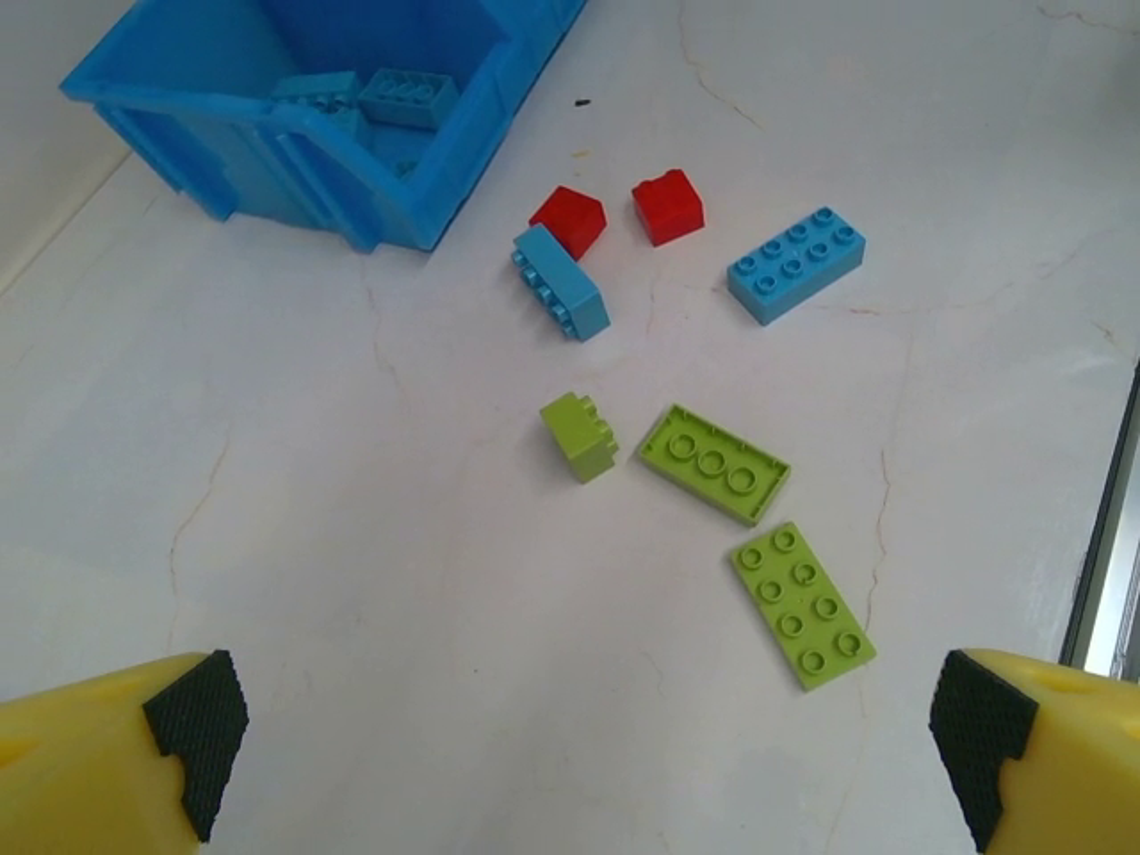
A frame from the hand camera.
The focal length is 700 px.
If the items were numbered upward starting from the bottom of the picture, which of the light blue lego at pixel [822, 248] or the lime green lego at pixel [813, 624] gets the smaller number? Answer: The lime green lego.
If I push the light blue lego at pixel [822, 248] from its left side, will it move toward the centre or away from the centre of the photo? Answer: Away from the centre.
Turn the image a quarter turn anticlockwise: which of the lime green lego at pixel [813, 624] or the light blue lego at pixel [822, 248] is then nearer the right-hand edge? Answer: The lime green lego.
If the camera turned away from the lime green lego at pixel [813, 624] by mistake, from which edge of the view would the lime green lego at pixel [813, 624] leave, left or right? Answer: Right.
